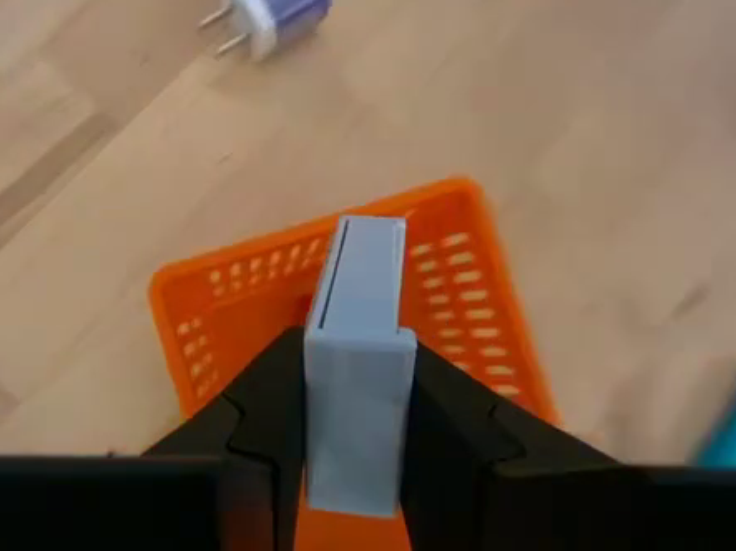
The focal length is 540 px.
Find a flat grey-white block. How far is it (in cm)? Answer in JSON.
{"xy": [356, 352], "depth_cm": 7.8}
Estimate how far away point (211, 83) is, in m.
0.227
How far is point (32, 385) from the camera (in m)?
0.207
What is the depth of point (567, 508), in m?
0.044
